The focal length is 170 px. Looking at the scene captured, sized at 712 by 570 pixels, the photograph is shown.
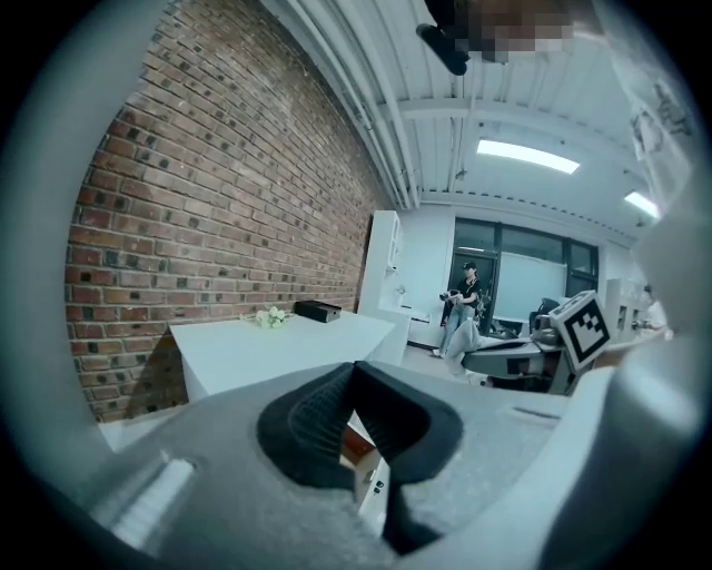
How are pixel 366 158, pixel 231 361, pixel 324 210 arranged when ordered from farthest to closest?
pixel 366 158, pixel 324 210, pixel 231 361

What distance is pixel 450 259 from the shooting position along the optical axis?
8.959 ft

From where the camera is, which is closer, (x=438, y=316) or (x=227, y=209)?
(x=227, y=209)

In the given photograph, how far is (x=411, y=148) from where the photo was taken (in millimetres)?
1805

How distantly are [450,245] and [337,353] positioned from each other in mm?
2891

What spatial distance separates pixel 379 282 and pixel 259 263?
53.08 inches

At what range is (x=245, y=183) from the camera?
0.632 metres

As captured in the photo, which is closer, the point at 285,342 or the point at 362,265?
the point at 285,342

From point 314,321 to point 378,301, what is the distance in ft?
3.380

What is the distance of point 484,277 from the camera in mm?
2749

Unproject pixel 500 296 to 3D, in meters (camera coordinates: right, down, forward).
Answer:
(2.707, 0.280, 2.595)

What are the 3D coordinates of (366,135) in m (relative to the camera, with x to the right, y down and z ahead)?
(0.110, -1.579, 1.467)

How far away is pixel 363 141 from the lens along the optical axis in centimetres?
153.6

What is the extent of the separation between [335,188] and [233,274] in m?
1.029

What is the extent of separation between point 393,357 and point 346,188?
188.0 centimetres

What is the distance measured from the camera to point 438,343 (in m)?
2.698

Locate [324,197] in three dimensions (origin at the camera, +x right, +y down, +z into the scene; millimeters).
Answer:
(-240, -634, 1173)

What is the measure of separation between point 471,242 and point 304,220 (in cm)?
320.6

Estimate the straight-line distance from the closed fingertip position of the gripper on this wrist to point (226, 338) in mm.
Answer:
660

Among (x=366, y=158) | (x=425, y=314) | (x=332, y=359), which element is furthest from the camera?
(x=425, y=314)

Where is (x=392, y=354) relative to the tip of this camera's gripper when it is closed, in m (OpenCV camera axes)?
(0.412, 0.801, 1.748)

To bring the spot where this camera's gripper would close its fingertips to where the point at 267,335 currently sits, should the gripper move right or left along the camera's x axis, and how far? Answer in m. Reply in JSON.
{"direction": "left", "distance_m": 0.386}

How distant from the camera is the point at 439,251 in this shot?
2795 millimetres

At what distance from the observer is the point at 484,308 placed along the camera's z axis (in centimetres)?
270.1

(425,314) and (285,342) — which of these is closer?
(285,342)

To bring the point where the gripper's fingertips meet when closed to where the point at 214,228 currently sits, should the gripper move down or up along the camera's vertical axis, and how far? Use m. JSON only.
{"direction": "up", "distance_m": 0.275}

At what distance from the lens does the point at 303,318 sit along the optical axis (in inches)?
39.32
